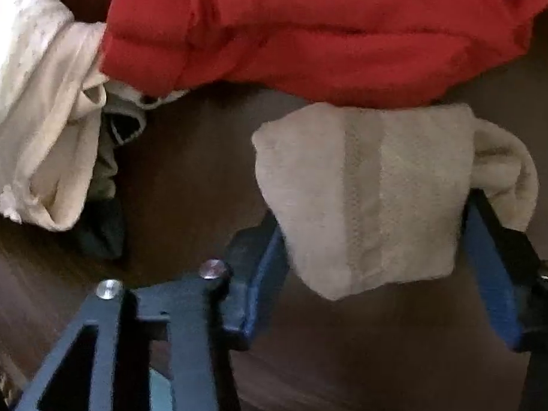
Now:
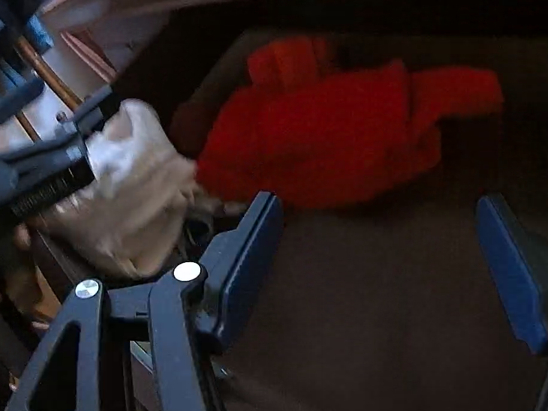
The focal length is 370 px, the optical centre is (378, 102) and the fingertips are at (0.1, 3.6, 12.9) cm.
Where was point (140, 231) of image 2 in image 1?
[45, 161]
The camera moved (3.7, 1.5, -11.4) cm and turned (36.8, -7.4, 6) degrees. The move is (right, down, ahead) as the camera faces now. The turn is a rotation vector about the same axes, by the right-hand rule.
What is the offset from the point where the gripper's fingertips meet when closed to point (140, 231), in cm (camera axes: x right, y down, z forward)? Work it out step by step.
Same point in image 1: (45, 161)
Lens distortion: large, but it mostly cancels out here
Corrected for the turn = (45, 161) rotated by (-36.8, 7.4, -6) degrees = (31, 503)
Parallax in y = 503 - 231 = 272 px
Pixels from centre = 503 - 102 = 401 px
Depth = (focal length * move down - pixels from centre * move ahead) / parallax = (370 * 1.5 - 401 * (-11.4)) / 272 = (555 - (-4571.4)) / 272 = 5126.4 / 272 = 18.8 cm
Right of the camera: about -15.0 cm
Down from the camera: about 8.2 cm
From the fingertips = (right, down, depth) - fingertips = (-15.0, 8.2, 18.8) - (0.1, 3.6, 12.9) = (-15.1, 4.6, 5.9) cm
Between the fingers? no
